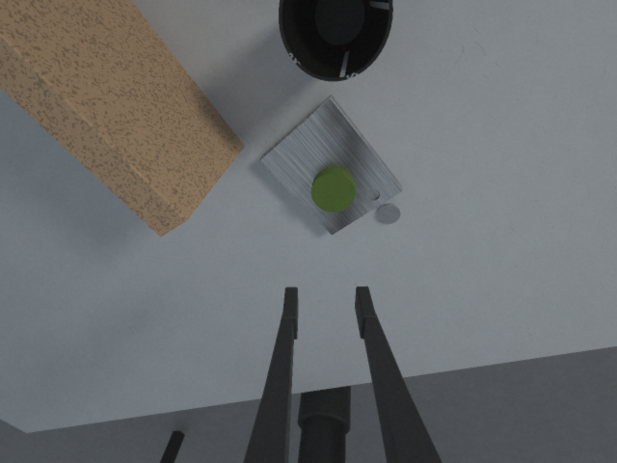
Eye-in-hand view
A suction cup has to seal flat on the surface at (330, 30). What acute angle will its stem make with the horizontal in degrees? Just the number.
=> 90
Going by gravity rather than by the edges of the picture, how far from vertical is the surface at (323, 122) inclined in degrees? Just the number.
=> 90
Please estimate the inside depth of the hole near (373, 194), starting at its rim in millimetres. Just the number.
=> 3
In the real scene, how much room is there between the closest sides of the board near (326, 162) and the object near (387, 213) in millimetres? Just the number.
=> 8
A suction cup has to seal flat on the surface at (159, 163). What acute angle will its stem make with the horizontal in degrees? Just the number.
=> 0
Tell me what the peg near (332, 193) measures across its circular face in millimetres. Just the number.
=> 38
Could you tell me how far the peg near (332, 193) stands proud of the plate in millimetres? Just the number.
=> 12
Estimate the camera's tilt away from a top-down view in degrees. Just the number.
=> 36
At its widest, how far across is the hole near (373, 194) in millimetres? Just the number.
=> 12
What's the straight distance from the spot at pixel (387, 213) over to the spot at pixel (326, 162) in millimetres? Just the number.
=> 81
